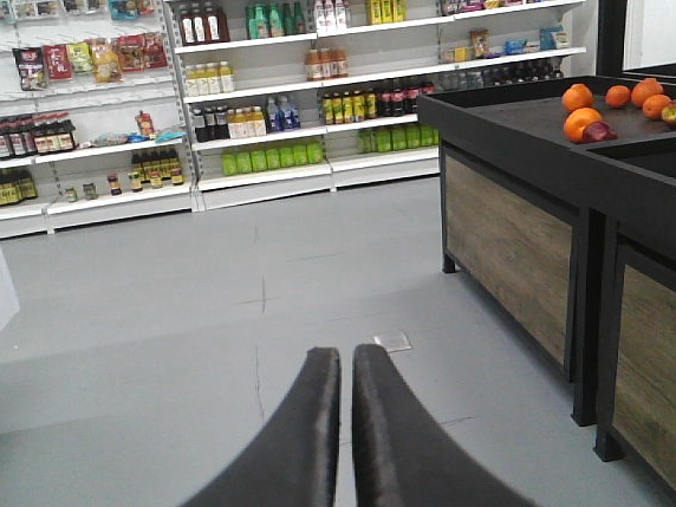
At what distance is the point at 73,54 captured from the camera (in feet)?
12.564

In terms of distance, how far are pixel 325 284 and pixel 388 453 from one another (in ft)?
8.217

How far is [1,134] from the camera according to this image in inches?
148.05

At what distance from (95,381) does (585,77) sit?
2.163 metres

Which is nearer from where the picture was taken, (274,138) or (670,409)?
(670,409)

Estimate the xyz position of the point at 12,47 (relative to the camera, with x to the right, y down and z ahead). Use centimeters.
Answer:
(-208.8, -132.3, 378.2)

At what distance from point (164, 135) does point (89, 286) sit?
4.625ft

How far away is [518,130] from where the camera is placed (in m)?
1.460

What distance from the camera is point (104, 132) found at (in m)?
4.045

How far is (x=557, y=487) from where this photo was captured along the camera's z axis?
4.422 feet

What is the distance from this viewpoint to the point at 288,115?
155.51 inches

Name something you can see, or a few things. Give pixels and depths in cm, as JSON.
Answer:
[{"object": "fruit stand", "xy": [519, 227], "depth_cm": 170.2}]

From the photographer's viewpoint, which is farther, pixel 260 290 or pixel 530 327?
pixel 260 290

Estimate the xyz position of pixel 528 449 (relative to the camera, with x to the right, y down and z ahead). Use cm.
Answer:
(47.4, 48.9, 147.4)

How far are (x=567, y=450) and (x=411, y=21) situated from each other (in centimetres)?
311.0

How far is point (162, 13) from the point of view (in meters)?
3.856

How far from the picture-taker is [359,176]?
4.029 metres

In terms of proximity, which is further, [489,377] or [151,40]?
[151,40]
